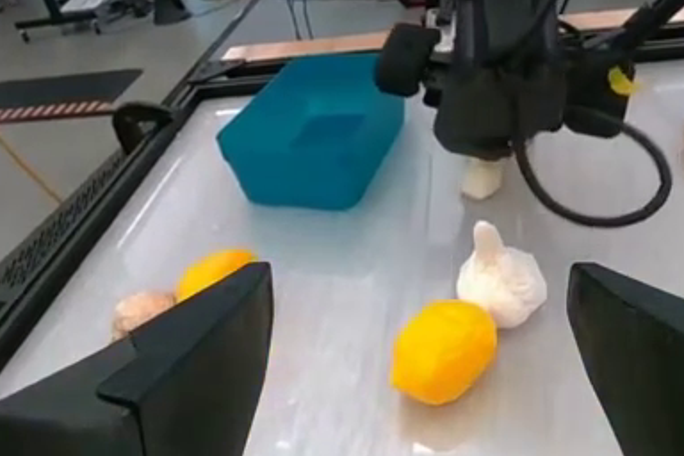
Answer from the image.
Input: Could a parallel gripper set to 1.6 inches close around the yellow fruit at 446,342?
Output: no
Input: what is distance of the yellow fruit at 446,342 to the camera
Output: roughly 12.3 inches
